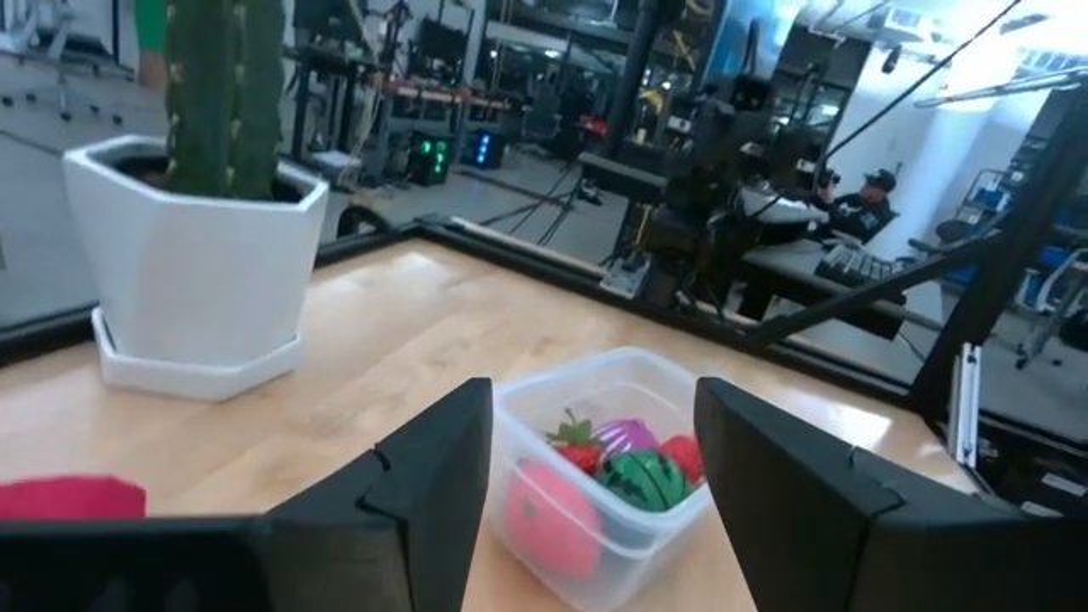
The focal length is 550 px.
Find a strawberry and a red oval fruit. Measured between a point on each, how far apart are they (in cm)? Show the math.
Strawberry: at (587, 447), depth ~ 34.2 cm
Red oval fruit: at (553, 541), depth ~ 28.3 cm
Difference in the image plane ~ 4.0 cm
Depth difference = 34.2 - 28.3 = 5.9 cm
Straight-line distance = sqrt(difference in the image plane**2 + depth difference**2) = sqrt(4.0**2 + 5.9**2) = 7.1 cm
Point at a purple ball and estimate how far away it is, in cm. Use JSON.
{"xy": [624, 434], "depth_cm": 38.0}
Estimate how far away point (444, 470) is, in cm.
7.3
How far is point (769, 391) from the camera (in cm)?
62.8
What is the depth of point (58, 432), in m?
0.305
